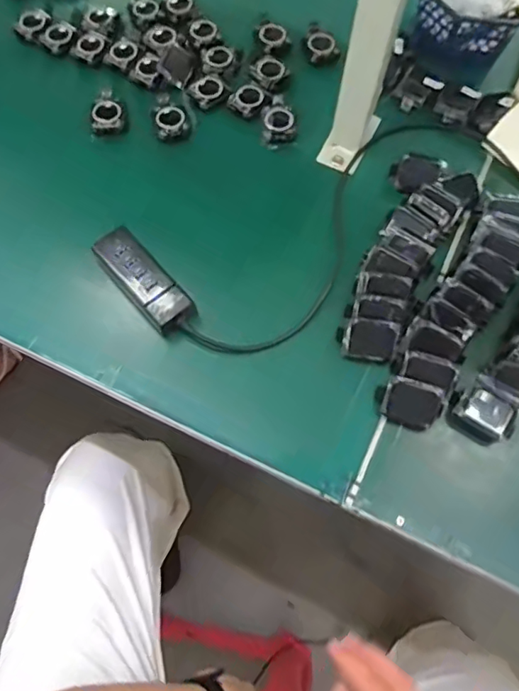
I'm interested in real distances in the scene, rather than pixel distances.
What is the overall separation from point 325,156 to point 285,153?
41mm

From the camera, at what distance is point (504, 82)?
596 mm

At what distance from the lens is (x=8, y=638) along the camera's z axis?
573mm

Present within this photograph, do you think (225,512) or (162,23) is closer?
(162,23)

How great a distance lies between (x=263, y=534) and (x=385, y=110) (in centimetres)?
78.7

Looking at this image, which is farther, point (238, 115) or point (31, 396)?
point (31, 396)

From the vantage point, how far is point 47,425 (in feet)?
4.344

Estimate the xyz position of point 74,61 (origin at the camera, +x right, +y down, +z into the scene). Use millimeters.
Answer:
(-202, -311, 578)

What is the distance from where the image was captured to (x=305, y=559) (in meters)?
1.015

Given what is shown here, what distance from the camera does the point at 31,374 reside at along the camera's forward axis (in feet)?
4.133

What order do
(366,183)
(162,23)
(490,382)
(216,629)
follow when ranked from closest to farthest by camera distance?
(490,382) → (366,183) → (162,23) → (216,629)

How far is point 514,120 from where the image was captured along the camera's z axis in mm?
525

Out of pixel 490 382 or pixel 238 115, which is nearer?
pixel 490 382

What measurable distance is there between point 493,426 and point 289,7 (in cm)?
60.0

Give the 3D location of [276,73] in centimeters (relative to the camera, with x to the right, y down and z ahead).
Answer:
(1.9, -29.3, 57.1)

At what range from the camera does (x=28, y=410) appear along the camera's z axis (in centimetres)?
127.9

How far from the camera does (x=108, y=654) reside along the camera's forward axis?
0.552 m

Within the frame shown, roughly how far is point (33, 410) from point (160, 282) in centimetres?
97.7

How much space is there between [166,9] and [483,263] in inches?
17.76

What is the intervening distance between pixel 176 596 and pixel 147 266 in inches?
31.90

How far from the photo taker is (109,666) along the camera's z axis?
54.8 centimetres

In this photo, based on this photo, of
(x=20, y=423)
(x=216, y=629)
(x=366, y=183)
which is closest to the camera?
(x=366, y=183)

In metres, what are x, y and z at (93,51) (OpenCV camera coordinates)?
(-0.182, -0.323, 0.581)
